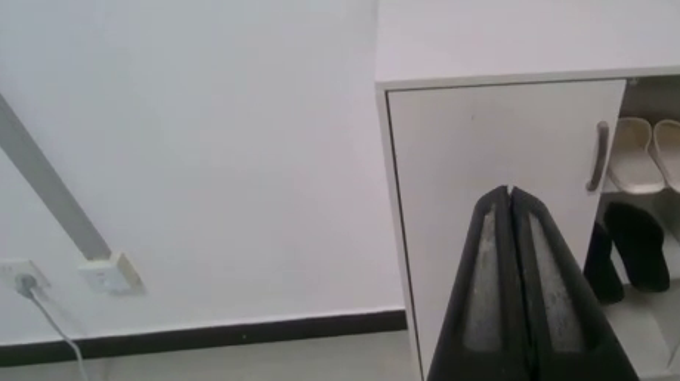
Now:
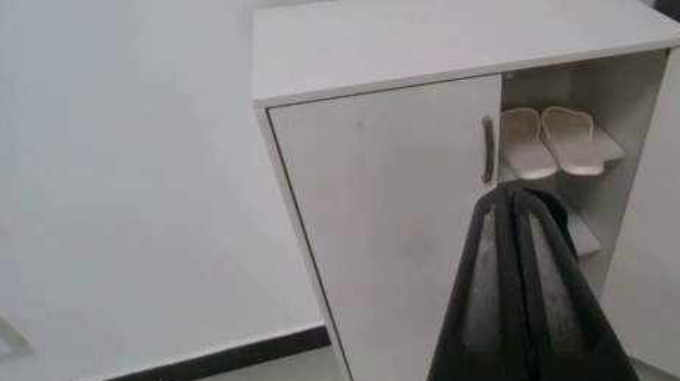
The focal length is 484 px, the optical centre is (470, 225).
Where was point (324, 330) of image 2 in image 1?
[403, 313]
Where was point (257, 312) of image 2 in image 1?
[340, 287]
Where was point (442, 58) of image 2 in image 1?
[566, 57]
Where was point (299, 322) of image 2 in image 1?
[381, 304]
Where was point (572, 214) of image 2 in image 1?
[669, 236]
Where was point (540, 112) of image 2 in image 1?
[652, 125]
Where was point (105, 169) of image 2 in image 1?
[227, 134]
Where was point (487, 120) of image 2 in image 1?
[603, 126]
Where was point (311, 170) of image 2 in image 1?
[419, 157]
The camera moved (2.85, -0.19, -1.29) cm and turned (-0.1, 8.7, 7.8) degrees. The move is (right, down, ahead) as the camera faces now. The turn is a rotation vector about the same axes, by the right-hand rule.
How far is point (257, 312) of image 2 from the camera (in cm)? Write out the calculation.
Match in image 1: (340, 287)
Lens distortion: small
With the camera's turn undone = (340, 287) rotated by (0.1, -8.7, -7.8) degrees = (268, 313)
Parallax in x = 268 − 257 = 11 px
Pixels from centre = 268 − 470 = -202 px
Depth = (focal length × move right − pixels from centre × move ahead) / parallax = (484 × 2.85 − (-202) × (-1.29)) / 11 = (1379.4 − 260.58) / 11 = 1118.82 / 11 = 101.7 cm
